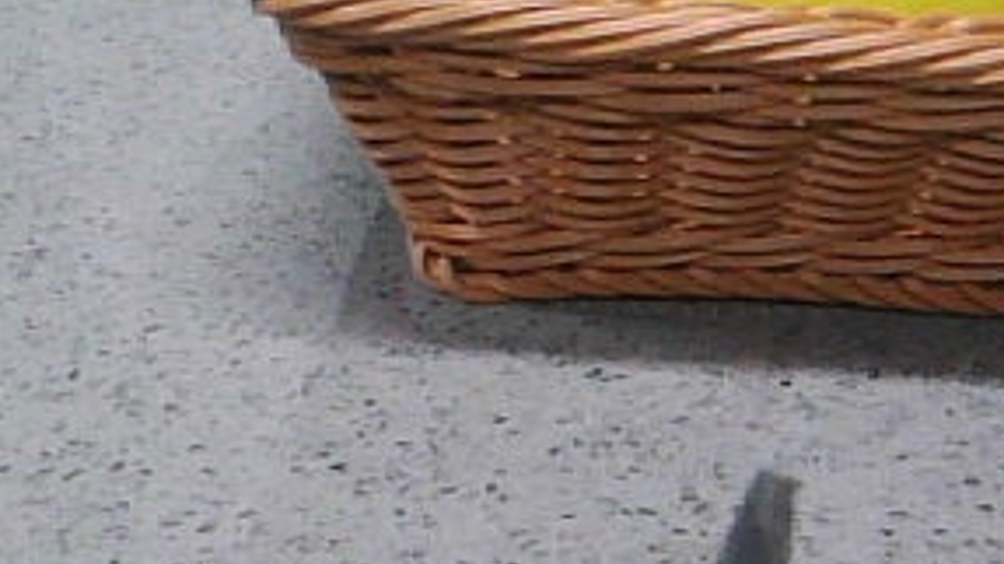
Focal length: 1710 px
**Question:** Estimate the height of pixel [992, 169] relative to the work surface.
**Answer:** 3.9 cm

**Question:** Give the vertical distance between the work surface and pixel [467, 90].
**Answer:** 5.0 cm

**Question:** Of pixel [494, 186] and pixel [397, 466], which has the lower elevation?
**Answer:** pixel [397, 466]

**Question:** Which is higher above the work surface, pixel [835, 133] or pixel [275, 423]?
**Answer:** pixel [835, 133]

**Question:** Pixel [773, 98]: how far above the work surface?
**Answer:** 5.2 cm

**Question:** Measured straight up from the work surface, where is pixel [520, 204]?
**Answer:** 2.5 cm

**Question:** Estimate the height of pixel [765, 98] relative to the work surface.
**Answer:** 5.2 cm

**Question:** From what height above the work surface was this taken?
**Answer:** 14.7 cm

